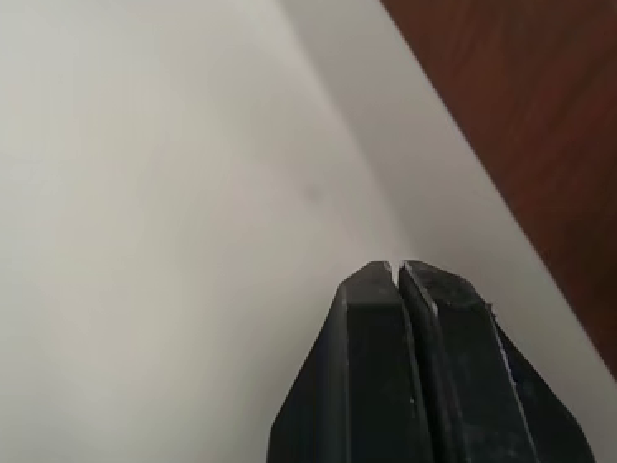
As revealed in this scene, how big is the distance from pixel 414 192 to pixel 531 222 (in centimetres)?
2.5

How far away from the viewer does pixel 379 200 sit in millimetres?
134

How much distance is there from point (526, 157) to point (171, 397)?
7.6cm

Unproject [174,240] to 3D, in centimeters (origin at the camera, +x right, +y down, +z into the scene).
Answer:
(-2.6, 0.2, 12.9)

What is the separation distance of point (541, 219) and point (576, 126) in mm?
24

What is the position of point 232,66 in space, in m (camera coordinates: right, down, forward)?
(-0.017, -0.038, 0.149)

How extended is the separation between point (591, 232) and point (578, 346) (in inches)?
1.00

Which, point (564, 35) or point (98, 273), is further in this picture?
point (98, 273)

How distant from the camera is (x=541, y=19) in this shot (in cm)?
9.8

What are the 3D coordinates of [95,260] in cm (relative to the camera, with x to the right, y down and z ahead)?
(-4.1, 0.5, 12.7)

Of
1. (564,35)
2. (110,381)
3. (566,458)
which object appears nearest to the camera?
(566,458)

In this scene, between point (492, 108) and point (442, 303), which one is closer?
point (442, 303)

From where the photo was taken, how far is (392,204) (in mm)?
133

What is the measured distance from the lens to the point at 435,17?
12.8 centimetres

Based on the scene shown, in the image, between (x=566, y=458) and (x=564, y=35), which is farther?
(x=564, y=35)

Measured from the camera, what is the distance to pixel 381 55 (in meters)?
0.149

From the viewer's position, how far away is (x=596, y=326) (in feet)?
0.378

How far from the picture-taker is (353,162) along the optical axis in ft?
0.454

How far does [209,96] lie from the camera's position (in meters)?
0.145

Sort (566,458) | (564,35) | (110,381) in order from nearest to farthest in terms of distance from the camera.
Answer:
(566,458) < (564,35) < (110,381)

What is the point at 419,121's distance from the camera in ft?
0.464

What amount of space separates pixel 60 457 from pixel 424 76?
10.5 cm

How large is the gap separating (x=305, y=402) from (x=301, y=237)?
66mm
